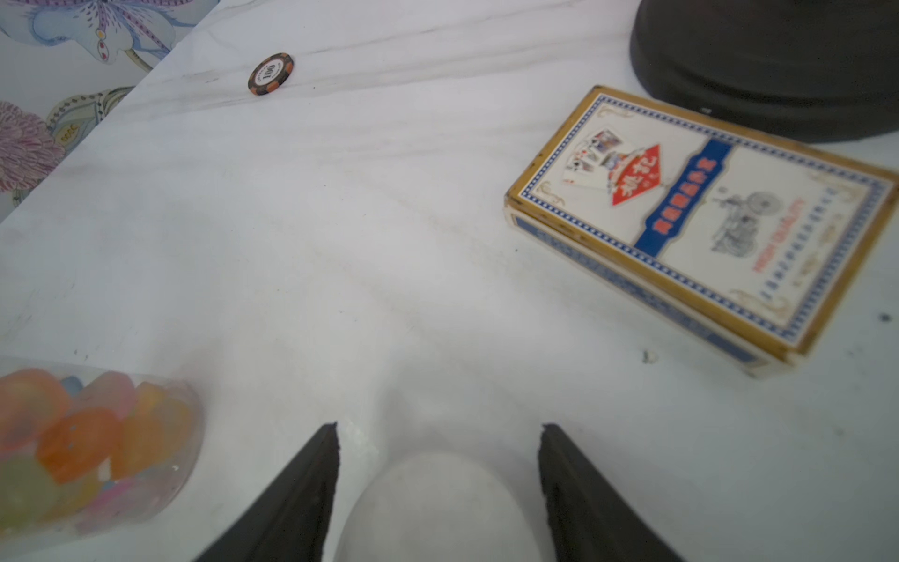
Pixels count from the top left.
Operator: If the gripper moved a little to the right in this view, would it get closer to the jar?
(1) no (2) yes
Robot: 1
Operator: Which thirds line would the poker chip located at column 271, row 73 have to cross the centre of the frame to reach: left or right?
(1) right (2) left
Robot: 1
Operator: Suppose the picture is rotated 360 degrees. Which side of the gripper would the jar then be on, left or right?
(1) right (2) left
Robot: 2
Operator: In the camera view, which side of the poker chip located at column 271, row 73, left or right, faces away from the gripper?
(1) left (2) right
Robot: 1
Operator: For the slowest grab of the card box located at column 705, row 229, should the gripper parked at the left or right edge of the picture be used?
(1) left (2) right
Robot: 1
